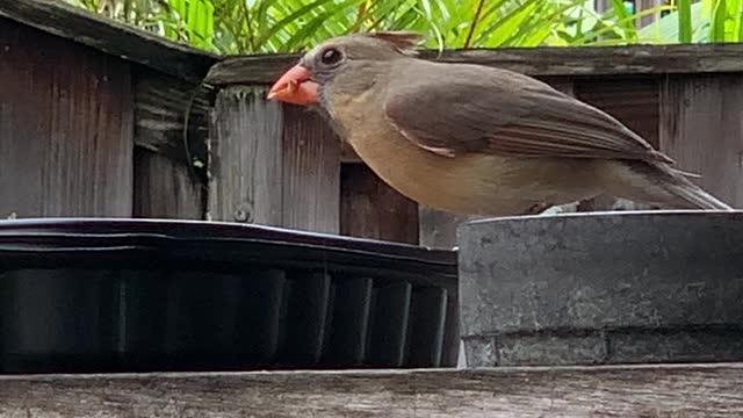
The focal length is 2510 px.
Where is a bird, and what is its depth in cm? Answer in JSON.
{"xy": [476, 132], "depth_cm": 98.4}
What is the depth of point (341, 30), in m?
1.01
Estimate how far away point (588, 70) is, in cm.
94.4
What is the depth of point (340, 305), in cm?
74.9
